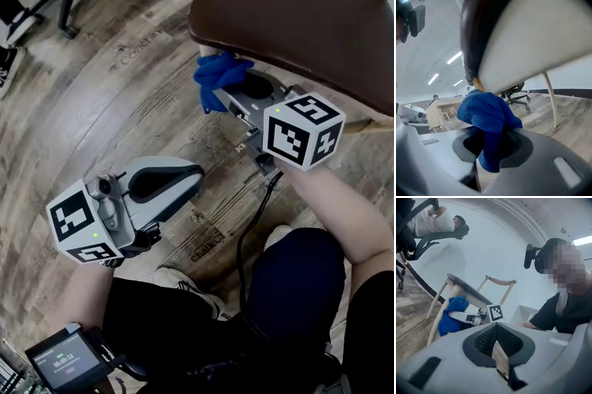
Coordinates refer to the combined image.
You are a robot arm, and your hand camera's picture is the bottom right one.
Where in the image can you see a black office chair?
[421, 209]

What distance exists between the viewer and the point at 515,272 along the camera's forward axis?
1180 millimetres

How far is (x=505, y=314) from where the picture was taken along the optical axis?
3.722 feet

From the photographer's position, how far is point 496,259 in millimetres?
1007

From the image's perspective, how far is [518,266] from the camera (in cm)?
120.5

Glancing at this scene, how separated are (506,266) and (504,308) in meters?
0.817

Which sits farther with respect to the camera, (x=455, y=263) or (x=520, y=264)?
(x=520, y=264)

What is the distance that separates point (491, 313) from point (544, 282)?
7.885 ft

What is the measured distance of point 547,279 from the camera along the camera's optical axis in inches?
70.71

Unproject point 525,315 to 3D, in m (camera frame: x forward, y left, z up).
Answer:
(1.265, -0.718, -0.449)

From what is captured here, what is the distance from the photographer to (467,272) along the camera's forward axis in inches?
33.51

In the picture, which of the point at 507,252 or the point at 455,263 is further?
the point at 507,252

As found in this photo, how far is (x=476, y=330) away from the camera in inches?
3.21

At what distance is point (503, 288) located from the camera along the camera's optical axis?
3.596ft

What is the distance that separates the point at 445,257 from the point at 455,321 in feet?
3.517

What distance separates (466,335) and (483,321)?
0.143 metres

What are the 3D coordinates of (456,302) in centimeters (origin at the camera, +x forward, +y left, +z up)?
(17.5, 12.0, -2.1)

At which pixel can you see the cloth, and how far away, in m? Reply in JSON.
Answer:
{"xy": [448, 325], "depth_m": 0.156}

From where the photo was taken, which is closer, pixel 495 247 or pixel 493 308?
pixel 493 308
